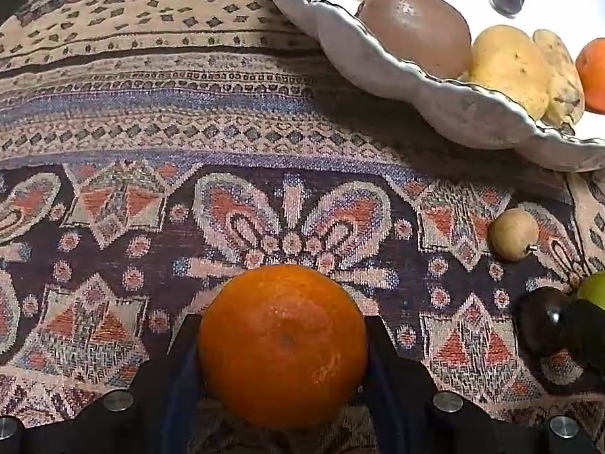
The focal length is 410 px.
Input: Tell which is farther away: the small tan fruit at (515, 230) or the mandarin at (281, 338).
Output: The small tan fruit, by depth.
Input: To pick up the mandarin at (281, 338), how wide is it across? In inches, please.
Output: Maybe 1.7 inches.
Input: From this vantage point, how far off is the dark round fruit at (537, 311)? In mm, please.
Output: Depth: 135 millimetres.
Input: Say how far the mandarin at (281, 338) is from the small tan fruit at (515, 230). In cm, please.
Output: Estimated: 11.7 centimetres.
